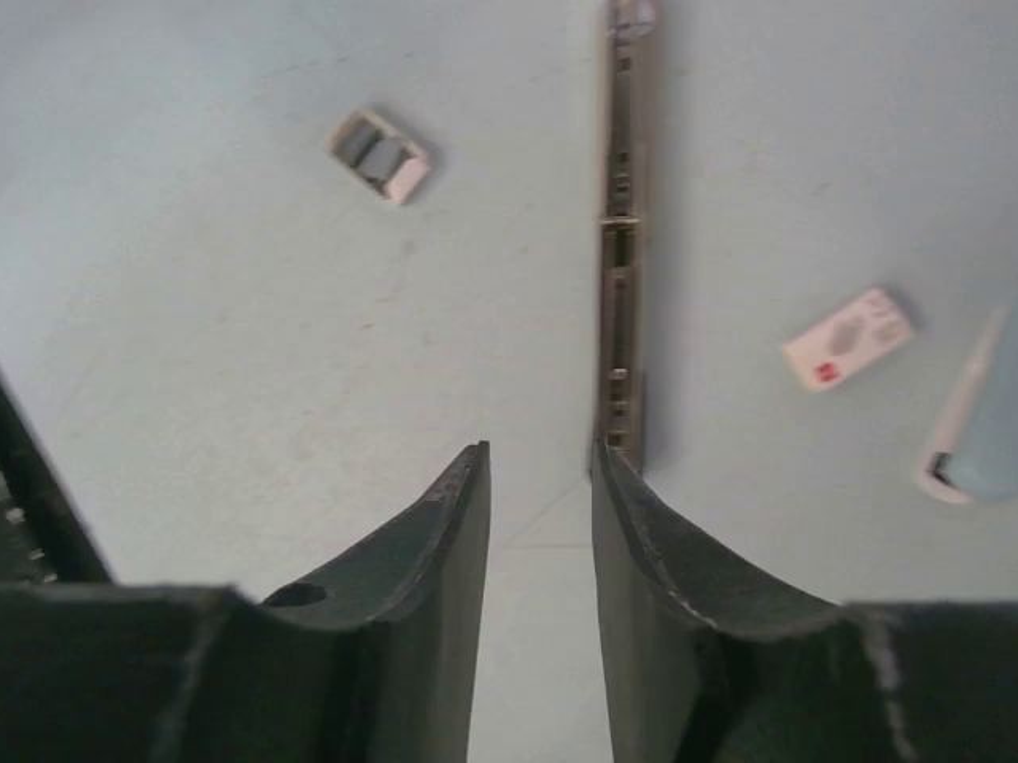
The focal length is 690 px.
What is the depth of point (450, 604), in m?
0.082
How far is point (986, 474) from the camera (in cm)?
29.0
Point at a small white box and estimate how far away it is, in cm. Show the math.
Position in the image: (866, 329)
Edges: (798, 374), (899, 308)
Size in pixels = √((899 - 798)² + (374 - 308)²) = 121 px
Real size ≈ 5.9 cm
Distance from the camera = focal length · real size / size in pixels = 690 · 5.9 / 121 = 33.6 cm
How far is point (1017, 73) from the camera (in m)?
0.358
